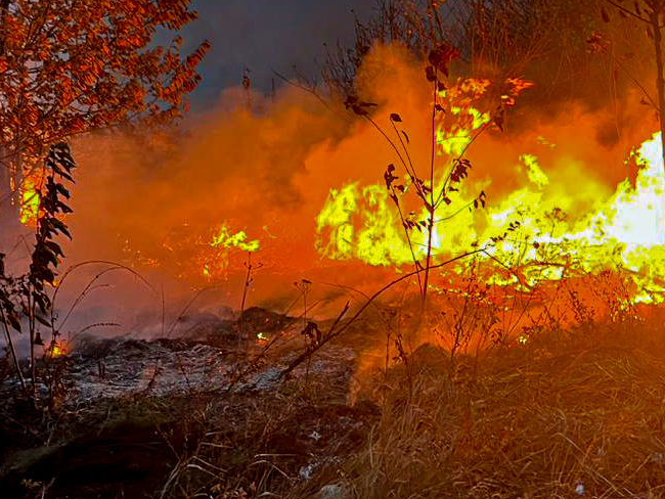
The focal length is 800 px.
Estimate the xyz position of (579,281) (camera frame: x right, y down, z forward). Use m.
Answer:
(1.87, 0.24, 5.95)

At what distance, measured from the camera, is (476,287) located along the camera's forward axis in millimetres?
5543

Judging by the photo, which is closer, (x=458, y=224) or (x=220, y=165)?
(x=458, y=224)

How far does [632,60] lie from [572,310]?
4.75m

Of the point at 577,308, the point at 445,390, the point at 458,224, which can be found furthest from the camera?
the point at 458,224

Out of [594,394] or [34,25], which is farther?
[34,25]

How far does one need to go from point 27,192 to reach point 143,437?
7.84 metres

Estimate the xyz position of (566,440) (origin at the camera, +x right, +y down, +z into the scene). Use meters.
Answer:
(0.92, 0.75, 3.04)

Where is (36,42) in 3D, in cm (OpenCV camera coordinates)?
(-279, -195, 814)

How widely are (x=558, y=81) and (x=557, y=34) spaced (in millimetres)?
703

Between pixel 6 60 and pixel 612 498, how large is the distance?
7.07 meters

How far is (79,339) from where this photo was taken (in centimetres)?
629

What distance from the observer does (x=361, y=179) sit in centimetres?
850

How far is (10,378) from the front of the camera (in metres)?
4.91

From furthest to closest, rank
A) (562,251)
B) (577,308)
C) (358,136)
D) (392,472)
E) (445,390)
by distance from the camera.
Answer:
(358,136) > (562,251) > (577,308) > (445,390) > (392,472)

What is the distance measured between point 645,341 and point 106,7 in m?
6.11

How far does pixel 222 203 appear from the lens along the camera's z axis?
9979 mm

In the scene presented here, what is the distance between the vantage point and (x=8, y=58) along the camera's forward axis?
26.3ft

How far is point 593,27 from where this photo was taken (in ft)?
32.6

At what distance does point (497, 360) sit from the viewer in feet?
14.2

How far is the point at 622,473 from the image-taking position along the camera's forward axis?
2900mm

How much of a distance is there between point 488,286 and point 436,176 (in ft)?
12.3

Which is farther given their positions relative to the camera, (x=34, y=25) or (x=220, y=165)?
(x=220, y=165)
